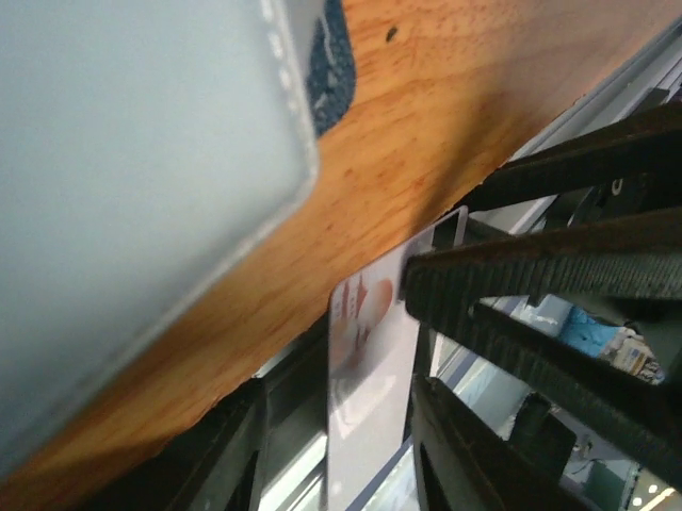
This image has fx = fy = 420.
What's the camera depth reading for point (645, 383)? Roughly is fine.
Answer:
0.09 m
How far does the camera sit from point (190, 128)? Roughly is fine.
Answer:
0.04 m
the depth at point (255, 235)? Roughly is fine.
Answer:
0.06 m
please estimate depth for point (309, 320)
Roughly is fine.
Answer:
0.08 m
How much further from the camera does point (480, 229) appear to be than point (566, 366)? Roughly is fine.
Answer:
0.04 m
Report the depth value at point (619, 171). Roughly is fine.
Answer:
0.11 m
How far apart are point (309, 320) and point (480, 229) in real space, point to point? Roughly is fine.
Answer:
0.07 m
dist point (255, 235) to point (645, 383)? Roughly is fine.
Answer:
0.10 m
